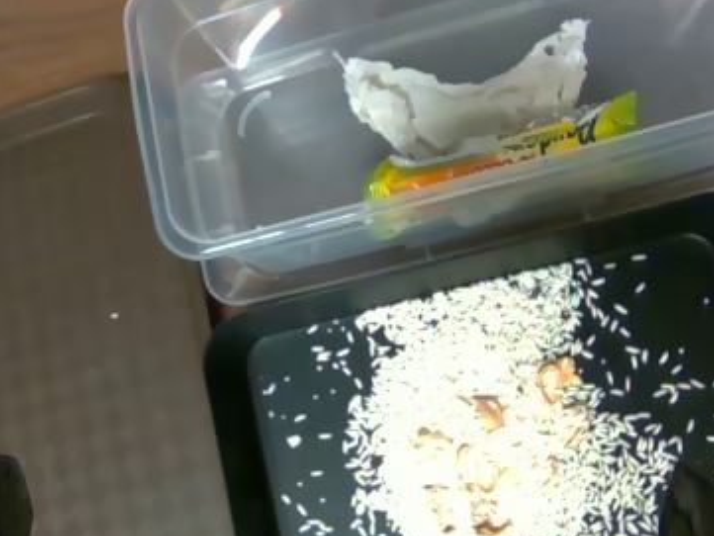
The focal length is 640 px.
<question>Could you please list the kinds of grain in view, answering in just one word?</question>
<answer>Rice</answer>
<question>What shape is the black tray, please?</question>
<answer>Rectangular with rounded corners</answer>
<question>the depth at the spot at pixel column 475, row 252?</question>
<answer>32.7 cm</answer>
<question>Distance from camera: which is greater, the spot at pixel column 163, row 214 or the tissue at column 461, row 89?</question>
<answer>the tissue at column 461, row 89</answer>
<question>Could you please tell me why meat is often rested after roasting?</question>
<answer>Resting helps the meat keep more of its juices when it is cut.</answer>
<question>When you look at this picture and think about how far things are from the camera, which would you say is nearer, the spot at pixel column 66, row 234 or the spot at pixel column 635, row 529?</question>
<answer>the spot at pixel column 635, row 529</answer>
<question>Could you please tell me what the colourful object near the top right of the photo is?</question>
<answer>It is a shiny yellow, orange and green wrapper.</answer>
